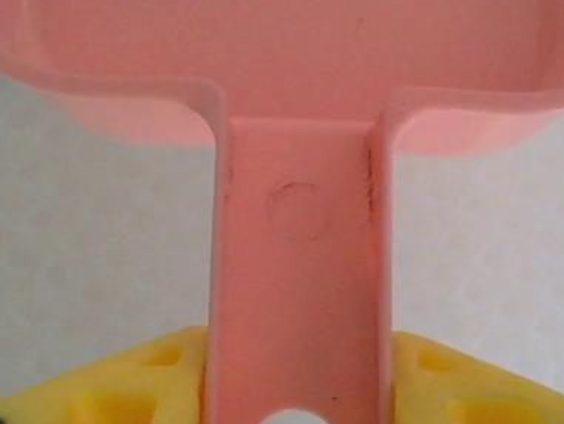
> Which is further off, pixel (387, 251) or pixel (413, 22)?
Pixel (413, 22).
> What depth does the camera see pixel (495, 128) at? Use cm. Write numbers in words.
Nine centimetres.
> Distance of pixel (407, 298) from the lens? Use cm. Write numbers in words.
Seventy-one centimetres.
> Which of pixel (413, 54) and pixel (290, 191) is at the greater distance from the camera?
Pixel (413, 54).
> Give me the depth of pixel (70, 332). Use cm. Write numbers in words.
Seventy centimetres.
